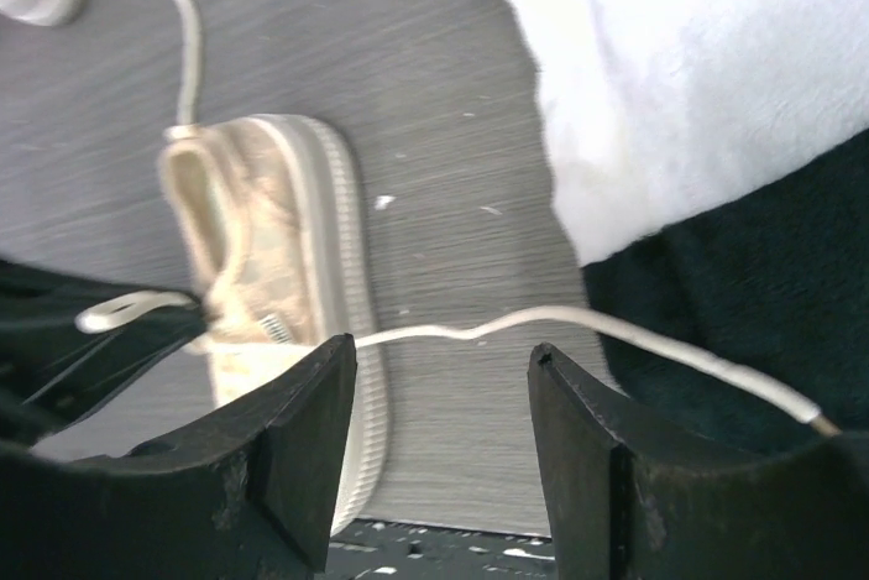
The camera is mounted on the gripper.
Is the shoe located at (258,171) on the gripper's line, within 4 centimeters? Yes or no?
No.
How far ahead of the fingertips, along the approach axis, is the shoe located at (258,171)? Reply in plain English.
Along the tool axis, the shoe located at (258,171) sits beyond the tool tip by 130 millimeters.
